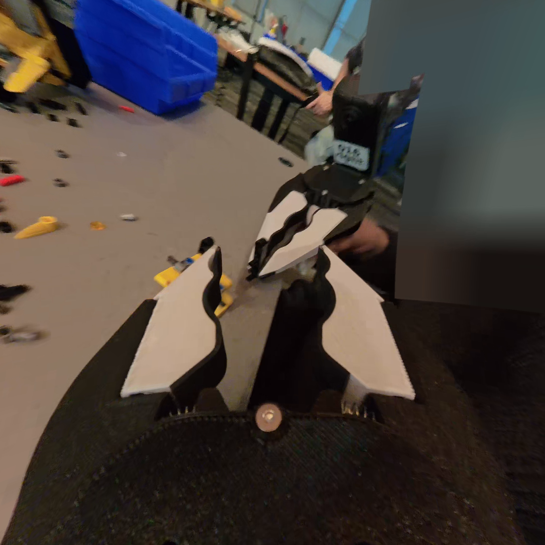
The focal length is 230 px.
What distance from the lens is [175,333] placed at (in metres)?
0.077

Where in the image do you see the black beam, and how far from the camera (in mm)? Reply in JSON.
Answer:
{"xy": [256, 250], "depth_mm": 204}

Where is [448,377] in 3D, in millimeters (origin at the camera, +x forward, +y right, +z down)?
(65, 50, 30)

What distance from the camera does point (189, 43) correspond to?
1.407 feet

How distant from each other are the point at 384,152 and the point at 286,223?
1.710m

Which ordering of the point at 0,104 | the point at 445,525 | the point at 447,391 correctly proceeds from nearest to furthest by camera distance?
the point at 445,525, the point at 447,391, the point at 0,104

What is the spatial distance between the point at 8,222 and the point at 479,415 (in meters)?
0.331

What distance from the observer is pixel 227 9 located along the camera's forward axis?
3393mm

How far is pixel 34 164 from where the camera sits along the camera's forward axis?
20.0 cm

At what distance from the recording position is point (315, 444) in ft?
0.156

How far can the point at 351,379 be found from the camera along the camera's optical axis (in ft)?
0.212

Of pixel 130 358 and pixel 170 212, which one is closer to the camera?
pixel 130 358

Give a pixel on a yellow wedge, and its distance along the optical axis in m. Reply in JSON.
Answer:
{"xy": [38, 227], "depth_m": 0.162}

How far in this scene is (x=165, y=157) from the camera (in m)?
0.296

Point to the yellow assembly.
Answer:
(168,275)

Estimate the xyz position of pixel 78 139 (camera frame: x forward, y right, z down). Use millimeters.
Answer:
(244, -207, -142)

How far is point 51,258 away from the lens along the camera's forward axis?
15.9 cm

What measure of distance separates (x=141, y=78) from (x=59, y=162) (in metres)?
0.198

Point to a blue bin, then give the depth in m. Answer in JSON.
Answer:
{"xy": [141, 56], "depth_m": 0.299}

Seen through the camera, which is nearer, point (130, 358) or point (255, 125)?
point (130, 358)
